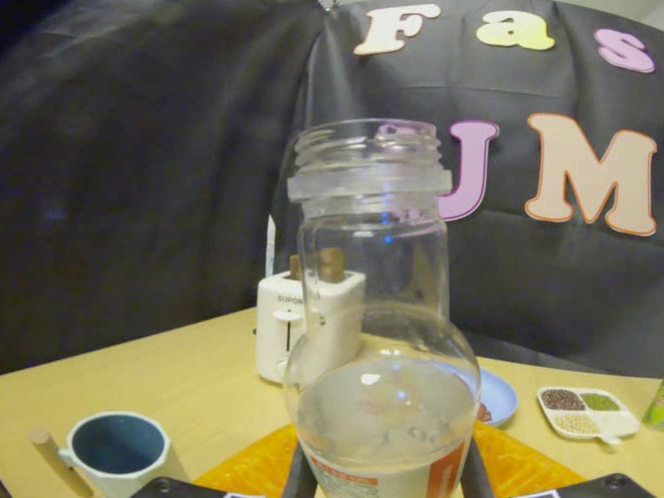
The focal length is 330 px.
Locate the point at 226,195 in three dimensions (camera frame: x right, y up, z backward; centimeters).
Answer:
(-32.9, 19.4, -96.5)

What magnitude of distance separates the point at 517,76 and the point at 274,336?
1003 mm

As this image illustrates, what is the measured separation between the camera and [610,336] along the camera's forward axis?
1.843 feet

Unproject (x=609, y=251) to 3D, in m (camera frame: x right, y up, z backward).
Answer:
(0.664, 0.019, -0.585)

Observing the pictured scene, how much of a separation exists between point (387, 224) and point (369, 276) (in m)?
0.016

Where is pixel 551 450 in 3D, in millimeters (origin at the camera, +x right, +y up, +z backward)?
(257, -278, -254)

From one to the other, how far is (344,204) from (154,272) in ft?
2.746

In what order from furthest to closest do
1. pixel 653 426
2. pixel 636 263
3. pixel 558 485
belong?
pixel 636 263 > pixel 653 426 > pixel 558 485

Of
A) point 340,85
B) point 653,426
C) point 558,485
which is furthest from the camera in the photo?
point 340,85

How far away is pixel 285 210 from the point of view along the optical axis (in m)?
1.083

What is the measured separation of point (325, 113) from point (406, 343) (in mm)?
1154

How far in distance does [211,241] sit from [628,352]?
121.0 centimetres

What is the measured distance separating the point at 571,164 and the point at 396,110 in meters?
0.554

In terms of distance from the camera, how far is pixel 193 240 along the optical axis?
879mm

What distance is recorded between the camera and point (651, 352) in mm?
479

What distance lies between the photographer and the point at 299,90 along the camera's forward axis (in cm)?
115.1

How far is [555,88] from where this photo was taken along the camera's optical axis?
0.665 m

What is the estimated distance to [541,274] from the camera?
2.252 ft

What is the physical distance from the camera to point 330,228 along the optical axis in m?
0.083

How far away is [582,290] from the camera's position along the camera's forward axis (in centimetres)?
62.0

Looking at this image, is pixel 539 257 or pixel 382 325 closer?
pixel 382 325
